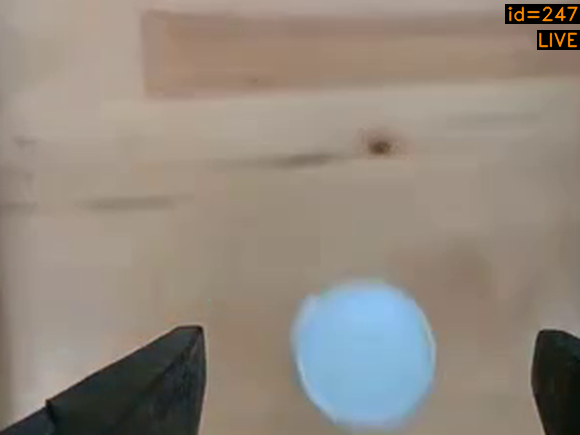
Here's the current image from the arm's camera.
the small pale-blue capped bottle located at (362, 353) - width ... 2.6 cm
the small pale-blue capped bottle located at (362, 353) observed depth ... 11.8 cm
